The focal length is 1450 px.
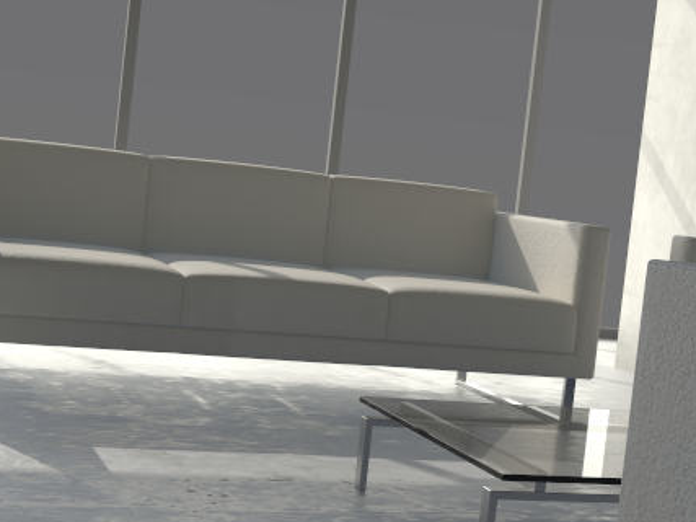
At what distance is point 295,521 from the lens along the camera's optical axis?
2734 millimetres

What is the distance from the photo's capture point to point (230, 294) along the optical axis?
376cm

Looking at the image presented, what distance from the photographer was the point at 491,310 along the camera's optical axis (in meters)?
4.00

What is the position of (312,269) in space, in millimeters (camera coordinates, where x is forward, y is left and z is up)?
(4112, 102, -25)

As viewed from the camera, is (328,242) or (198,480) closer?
(198,480)

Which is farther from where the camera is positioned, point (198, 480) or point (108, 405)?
point (108, 405)

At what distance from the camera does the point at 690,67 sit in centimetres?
554

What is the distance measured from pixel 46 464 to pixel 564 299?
174 cm

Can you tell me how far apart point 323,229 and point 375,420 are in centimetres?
148

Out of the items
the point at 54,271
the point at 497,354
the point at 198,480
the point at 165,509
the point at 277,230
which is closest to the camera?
the point at 165,509

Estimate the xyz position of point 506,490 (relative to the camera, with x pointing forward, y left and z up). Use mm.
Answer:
(2473, -270, -391)

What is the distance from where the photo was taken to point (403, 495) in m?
3.06

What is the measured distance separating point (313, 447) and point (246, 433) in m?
0.19

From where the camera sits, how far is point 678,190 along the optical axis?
5544 mm

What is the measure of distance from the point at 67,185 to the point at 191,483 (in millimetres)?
1494

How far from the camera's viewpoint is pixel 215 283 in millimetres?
3746

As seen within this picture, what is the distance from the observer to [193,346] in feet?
12.3

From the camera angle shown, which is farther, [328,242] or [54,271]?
[328,242]

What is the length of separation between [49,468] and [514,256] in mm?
1966

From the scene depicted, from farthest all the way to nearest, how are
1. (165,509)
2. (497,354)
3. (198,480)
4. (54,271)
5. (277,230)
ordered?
(277,230), (497,354), (54,271), (198,480), (165,509)

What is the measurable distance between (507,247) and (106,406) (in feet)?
4.78

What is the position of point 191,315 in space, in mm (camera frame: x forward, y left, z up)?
(3732, 403, -141)

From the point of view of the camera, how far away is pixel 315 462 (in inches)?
130
